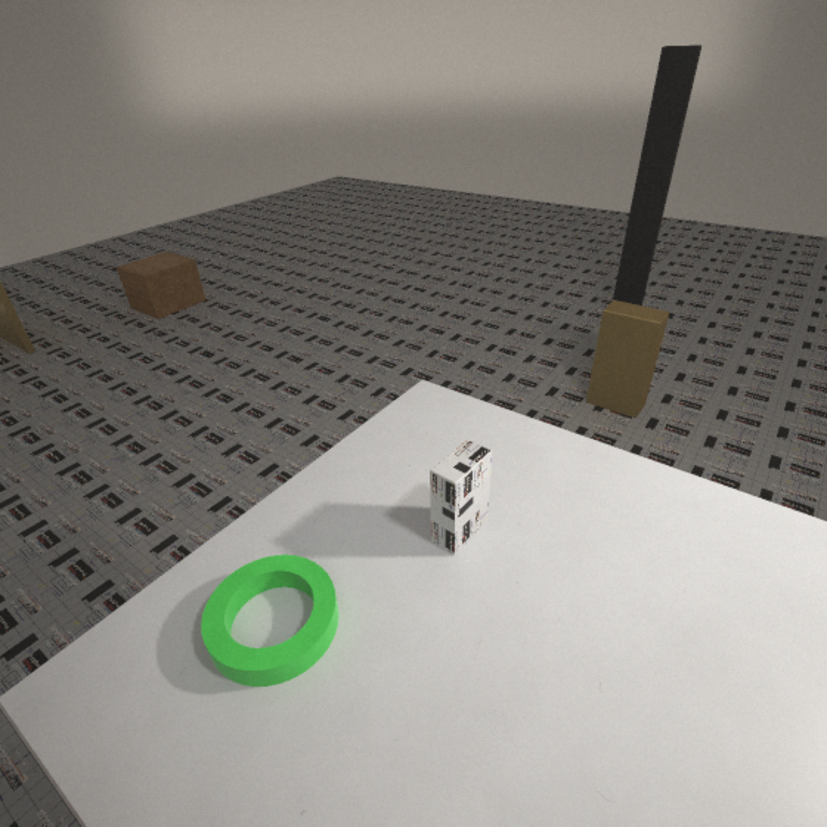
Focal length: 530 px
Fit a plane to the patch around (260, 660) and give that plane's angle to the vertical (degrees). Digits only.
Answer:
90
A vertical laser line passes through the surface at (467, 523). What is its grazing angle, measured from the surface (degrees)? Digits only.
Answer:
0
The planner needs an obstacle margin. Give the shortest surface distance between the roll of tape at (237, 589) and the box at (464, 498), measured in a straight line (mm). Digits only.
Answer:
111
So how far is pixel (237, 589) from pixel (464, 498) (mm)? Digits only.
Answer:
221
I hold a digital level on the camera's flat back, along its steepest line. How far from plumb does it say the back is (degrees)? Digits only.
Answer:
35
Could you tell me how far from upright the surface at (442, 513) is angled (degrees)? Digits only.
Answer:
0
